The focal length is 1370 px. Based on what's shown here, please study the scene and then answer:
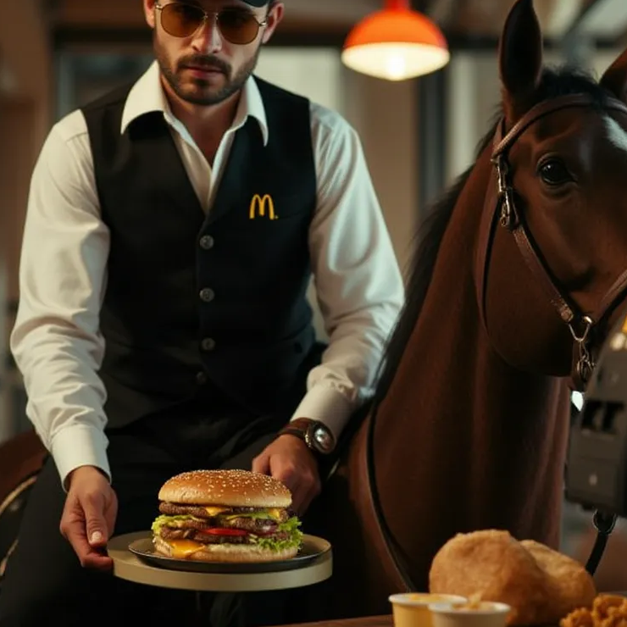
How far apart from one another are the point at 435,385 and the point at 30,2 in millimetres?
7835

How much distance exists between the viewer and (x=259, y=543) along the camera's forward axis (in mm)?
1940

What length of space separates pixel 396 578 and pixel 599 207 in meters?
0.66

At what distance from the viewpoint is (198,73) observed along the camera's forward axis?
2.41 m

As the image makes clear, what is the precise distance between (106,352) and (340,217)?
533mm

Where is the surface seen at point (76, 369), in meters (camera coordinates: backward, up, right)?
(-2.44, -0.10, -0.42)

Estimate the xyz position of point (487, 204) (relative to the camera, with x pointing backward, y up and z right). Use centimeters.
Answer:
(-218, 17, 28)

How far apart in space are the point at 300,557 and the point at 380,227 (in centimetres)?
99

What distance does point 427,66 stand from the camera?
7404 millimetres

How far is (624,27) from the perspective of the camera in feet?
34.1

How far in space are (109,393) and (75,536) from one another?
21.8 inches

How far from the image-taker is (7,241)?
1153 cm

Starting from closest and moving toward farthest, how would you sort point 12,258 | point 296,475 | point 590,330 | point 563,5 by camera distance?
point 590,330 → point 296,475 → point 563,5 → point 12,258

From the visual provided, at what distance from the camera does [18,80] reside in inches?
435

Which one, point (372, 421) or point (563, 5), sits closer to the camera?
point (372, 421)

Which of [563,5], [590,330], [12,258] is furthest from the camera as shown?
[12,258]

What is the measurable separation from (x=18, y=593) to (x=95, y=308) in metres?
0.53

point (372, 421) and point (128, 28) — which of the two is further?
point (128, 28)

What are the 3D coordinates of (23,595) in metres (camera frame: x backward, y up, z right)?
(-2.40, -0.49, -0.51)

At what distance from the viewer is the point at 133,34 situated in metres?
10.8

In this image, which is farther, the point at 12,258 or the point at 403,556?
the point at 12,258

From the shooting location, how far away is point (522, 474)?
218 centimetres

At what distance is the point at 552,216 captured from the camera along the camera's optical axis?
1991 millimetres
